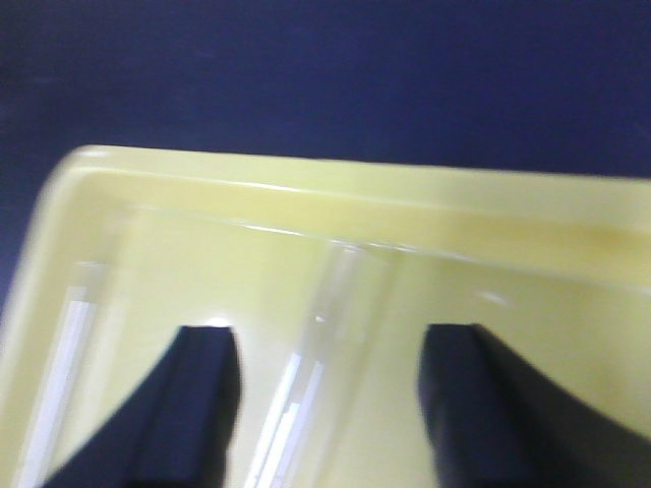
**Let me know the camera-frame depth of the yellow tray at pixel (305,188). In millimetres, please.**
It's roughly 196 millimetres from the lens.

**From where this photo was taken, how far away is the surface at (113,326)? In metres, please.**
The surface at (113,326) sits about 0.279 metres away.

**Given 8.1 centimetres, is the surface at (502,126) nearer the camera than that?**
No.

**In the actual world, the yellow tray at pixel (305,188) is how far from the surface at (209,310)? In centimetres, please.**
Approximately 9.4 centimetres.

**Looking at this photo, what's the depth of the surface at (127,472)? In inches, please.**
That's 2.6 inches.

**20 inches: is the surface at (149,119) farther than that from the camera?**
No.

